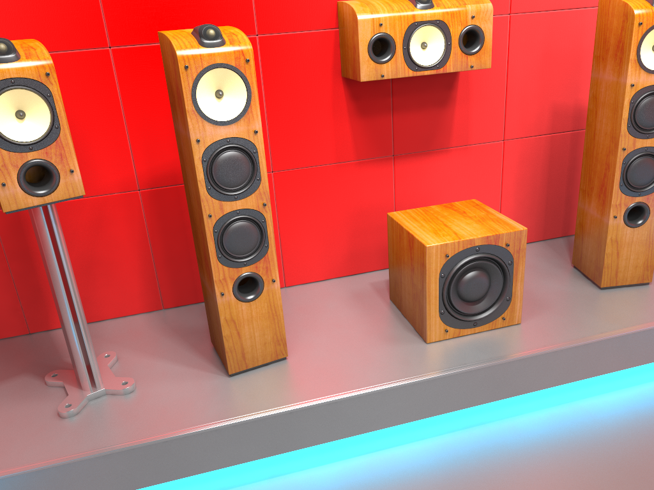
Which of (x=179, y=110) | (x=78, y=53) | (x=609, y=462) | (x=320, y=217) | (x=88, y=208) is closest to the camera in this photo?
(x=179, y=110)

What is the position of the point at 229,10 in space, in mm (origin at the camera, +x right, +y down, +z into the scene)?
(-336, -809, 1953)

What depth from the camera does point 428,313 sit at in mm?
1869

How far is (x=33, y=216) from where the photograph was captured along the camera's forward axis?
5.08 ft

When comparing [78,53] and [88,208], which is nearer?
[78,53]

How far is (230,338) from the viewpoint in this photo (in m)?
1.77

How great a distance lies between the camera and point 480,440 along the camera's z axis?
1.82 meters

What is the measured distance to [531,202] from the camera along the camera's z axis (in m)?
2.56

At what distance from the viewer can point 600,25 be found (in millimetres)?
1996

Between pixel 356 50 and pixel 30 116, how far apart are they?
1.03 metres

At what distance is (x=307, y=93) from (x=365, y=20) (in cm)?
37

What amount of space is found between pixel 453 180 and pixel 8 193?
65.6 inches

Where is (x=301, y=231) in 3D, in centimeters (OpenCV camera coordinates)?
(-11, -5, 231)

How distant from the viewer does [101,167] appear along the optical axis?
2.02 m

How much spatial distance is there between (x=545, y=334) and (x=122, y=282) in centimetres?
156

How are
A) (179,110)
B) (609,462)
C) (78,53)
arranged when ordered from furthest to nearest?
1. (78,53)
2. (609,462)
3. (179,110)

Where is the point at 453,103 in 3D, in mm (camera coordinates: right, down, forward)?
(510, -572, 2289)

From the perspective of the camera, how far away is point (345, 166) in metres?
2.26

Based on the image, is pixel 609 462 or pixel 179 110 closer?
pixel 179 110

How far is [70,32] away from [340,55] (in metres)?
0.92

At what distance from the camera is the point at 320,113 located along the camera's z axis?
2.16 meters

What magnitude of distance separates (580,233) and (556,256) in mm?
220

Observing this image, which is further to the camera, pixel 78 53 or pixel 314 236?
pixel 314 236
